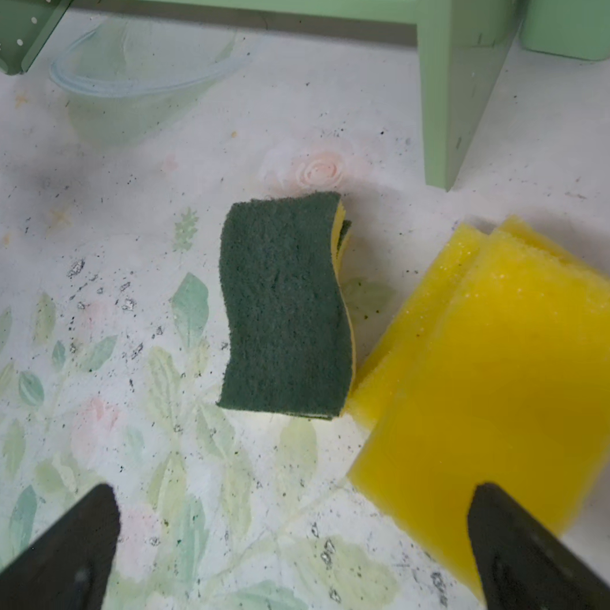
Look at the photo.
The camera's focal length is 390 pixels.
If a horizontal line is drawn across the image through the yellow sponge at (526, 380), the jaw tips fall below it.
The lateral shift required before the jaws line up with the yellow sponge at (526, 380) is 3.4 inches to the right.
